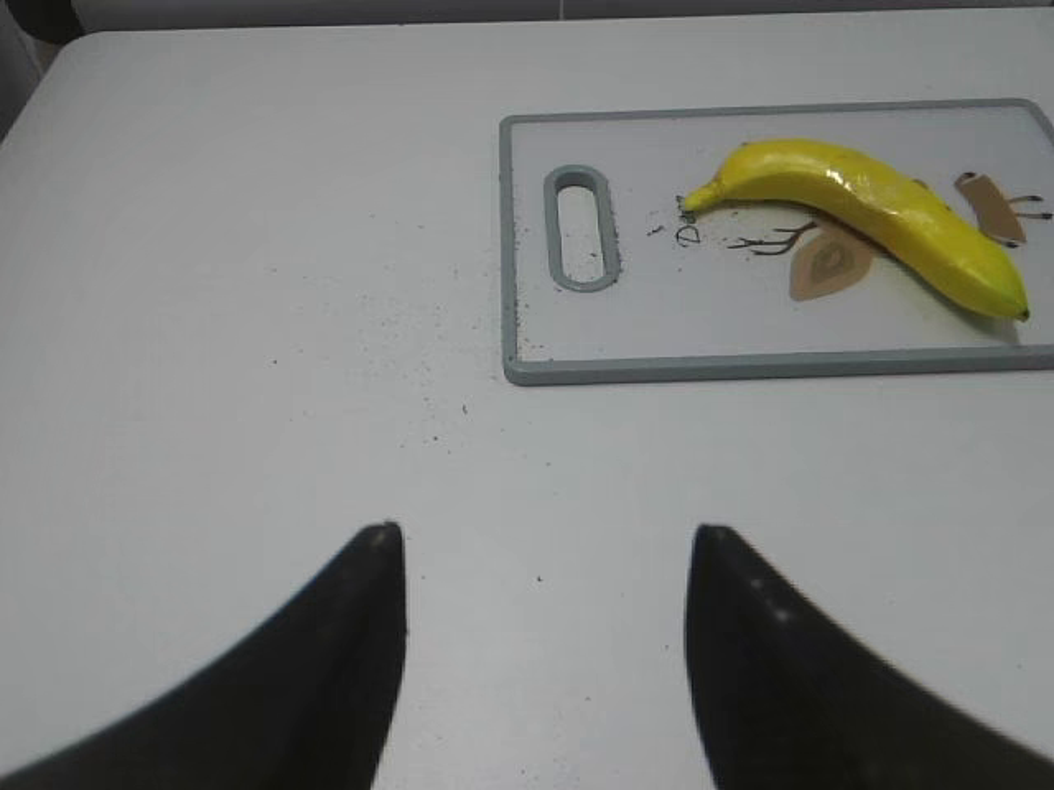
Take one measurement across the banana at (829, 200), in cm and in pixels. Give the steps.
Physical size ≈ 15.9 cm
Edges: (723, 164), (1014, 265)
Size in the image = √((1014 − 723)² + (265 − 164)²) = 308 px
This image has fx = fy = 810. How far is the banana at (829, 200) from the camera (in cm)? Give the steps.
Depth = focal length × physical size ÷ size in the image = 810 × 15.9 ÷ 308 = 41.8 cm
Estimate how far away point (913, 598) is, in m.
0.34
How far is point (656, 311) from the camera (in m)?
0.44
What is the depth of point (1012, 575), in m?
0.34
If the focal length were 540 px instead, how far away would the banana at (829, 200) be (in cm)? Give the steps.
Depth = focal length × physical size ÷ size in the image = 540 × 15.9 ÷ 308 = 27.9 cm
